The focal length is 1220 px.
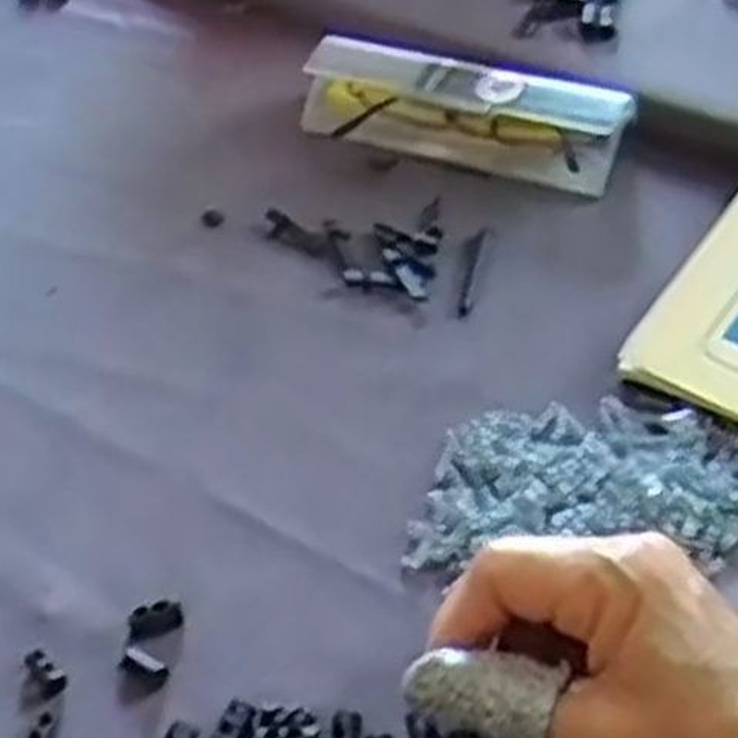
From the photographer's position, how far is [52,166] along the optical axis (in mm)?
602

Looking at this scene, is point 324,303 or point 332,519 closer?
point 332,519

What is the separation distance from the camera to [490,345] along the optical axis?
0.49 meters

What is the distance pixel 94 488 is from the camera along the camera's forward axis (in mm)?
456

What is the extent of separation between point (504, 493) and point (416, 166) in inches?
7.94

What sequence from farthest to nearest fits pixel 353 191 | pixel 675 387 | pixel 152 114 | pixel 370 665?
pixel 152 114 → pixel 353 191 → pixel 675 387 → pixel 370 665

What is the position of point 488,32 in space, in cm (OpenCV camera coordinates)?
(6.2, -17.4, 61.9)

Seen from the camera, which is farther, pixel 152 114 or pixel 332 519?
pixel 152 114

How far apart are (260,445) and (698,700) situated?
19.7cm

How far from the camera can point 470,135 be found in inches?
22.29

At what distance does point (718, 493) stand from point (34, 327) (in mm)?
287

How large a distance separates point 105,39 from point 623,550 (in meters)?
0.47

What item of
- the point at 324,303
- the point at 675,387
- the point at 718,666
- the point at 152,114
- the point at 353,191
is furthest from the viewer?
the point at 152,114

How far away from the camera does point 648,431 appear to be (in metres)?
0.44

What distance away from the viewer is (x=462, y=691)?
13.53 inches

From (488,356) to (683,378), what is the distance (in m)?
0.08

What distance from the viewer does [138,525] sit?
440mm

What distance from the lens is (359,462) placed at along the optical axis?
45.0 centimetres

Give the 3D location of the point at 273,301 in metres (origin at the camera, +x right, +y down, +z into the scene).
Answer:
(-0.040, -0.028, 0.513)

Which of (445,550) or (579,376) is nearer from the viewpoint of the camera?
(445,550)

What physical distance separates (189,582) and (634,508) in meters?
0.15

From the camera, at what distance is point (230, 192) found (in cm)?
56.6

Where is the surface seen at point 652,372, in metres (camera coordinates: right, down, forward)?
(0.105, 0.001, 0.449)
